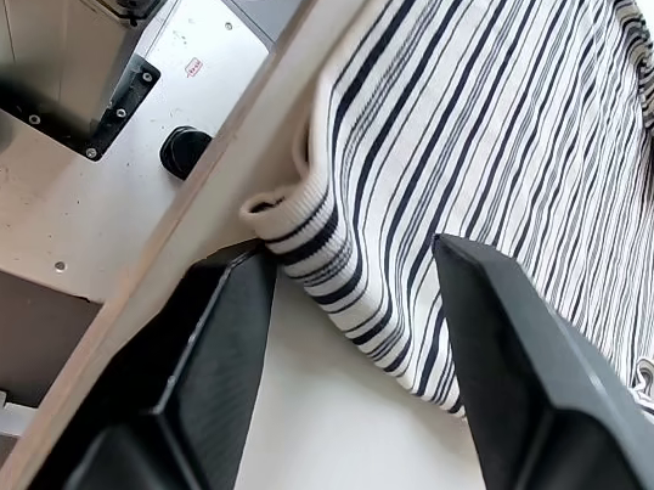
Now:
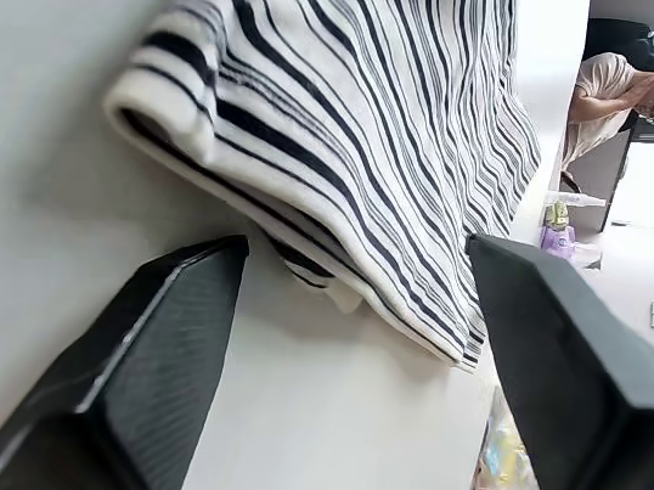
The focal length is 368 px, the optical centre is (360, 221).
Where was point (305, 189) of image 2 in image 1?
moved
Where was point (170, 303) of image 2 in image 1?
on the gripper
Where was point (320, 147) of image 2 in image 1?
moved
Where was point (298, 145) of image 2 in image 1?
moved
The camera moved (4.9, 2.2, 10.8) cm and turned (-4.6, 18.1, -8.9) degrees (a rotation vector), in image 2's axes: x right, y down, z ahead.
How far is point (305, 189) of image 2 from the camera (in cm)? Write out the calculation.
Same point in image 1: it moved, so can't triangulate
Estimated depth ≈ 7.9 cm
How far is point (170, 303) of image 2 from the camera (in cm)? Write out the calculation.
Same point in image 1: it moves with the camera, so can't triangulate
Estimated depth ≈ 6.2 cm
